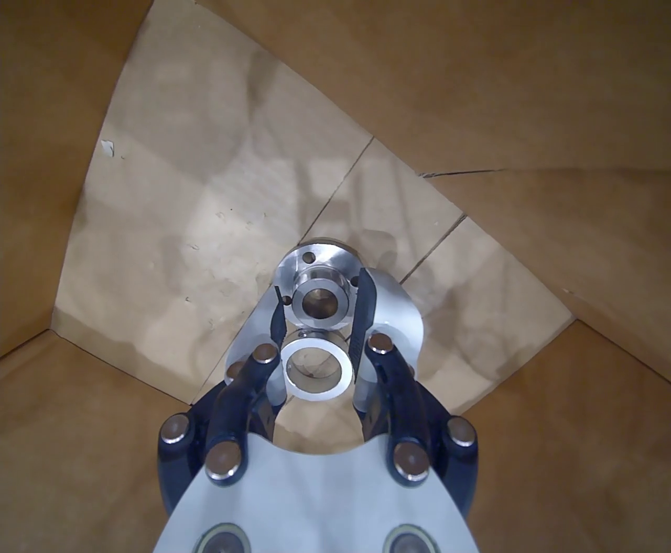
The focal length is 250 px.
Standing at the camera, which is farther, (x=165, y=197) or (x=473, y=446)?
(x=165, y=197)

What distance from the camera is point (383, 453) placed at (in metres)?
0.06

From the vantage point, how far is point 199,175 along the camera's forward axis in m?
0.14

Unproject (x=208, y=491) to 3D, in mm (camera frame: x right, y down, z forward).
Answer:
(-25, 45, 55)

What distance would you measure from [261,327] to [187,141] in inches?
4.47

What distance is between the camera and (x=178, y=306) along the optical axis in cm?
16.8

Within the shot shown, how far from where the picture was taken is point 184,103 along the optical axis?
13.0 cm

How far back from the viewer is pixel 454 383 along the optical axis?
177 mm

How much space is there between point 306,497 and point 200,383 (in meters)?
0.16

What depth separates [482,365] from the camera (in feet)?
0.57

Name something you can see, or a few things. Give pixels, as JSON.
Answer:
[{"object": "metal hub", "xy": [298, 261]}]

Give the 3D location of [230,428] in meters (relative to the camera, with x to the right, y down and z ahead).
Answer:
(-0.024, 0.036, 0.065)

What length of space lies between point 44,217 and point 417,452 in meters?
0.20

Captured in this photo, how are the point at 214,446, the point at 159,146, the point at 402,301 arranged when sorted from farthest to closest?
the point at 159,146, the point at 402,301, the point at 214,446

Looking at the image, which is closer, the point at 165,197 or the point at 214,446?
the point at 214,446

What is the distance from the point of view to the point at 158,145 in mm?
136

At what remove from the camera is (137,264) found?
0.16 metres

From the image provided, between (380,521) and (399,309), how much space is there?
62 mm
